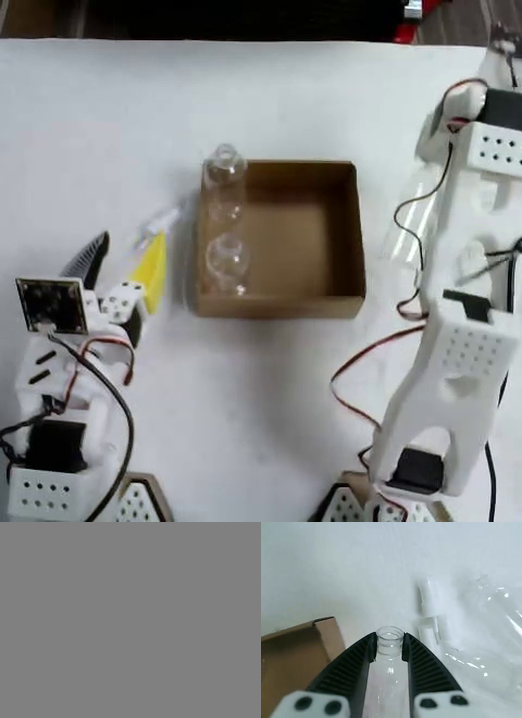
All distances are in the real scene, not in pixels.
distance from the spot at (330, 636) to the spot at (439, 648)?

About 128 millimeters.

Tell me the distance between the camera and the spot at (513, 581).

About 200 millimeters.

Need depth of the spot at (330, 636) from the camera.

About 211 millimeters.

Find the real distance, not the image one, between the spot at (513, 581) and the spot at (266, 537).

About 293 millimeters.

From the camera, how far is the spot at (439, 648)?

About 218 millimeters.

